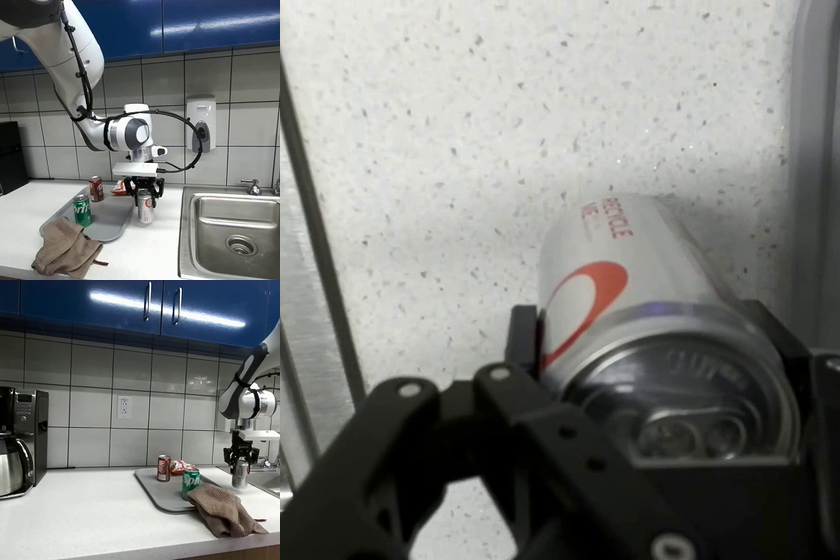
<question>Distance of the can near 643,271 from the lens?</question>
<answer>Depth: 5.8 inches.</answer>
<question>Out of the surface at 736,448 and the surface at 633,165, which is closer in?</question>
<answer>The surface at 736,448 sits closer.</answer>
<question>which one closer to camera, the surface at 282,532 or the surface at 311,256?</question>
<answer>Pretty sure it's the surface at 282,532.</answer>
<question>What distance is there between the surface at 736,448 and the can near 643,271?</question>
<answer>~1.9 inches</answer>
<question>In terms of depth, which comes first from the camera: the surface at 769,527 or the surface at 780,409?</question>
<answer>Pretty sure it's the surface at 769,527.</answer>
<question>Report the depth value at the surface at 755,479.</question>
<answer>3.6 inches.</answer>
